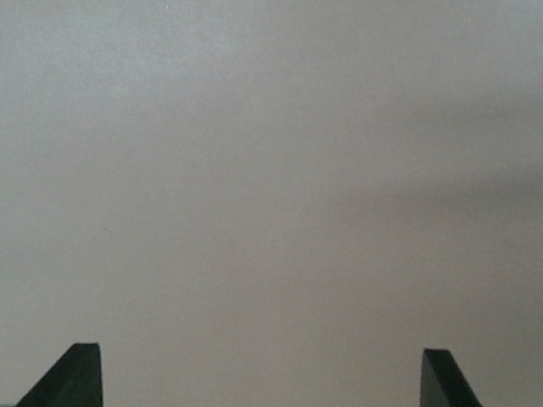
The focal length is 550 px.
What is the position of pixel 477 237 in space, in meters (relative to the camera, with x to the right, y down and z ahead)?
(0.228, 0.038, 0.592)

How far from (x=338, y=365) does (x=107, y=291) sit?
0.921 feet

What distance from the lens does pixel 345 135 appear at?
57.9 cm

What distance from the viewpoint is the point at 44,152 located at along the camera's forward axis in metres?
0.610

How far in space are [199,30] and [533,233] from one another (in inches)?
16.66

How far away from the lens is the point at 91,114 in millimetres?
596

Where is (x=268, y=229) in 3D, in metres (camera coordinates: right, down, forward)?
(-0.002, 0.028, 0.609)

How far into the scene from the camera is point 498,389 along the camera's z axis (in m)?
0.627

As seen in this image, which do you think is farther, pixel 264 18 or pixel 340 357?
pixel 340 357

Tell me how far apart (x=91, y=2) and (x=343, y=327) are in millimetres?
449

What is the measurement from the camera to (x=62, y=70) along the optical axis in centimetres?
58.8

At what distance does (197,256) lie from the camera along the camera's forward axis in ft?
2.042

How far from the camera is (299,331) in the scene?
632 mm

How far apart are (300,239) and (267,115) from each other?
0.464ft

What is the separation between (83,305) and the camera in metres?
0.646

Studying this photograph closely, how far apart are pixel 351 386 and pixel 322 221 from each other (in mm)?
202

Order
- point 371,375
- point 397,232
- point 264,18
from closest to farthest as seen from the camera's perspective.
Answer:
point 264,18 → point 397,232 → point 371,375

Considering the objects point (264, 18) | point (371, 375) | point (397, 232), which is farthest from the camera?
point (371, 375)

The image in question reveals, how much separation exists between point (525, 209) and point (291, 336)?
0.976 feet

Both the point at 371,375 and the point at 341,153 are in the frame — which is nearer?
the point at 341,153

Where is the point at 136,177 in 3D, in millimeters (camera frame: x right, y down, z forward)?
(-148, -29, 608)

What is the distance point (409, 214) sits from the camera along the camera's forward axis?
59.2cm
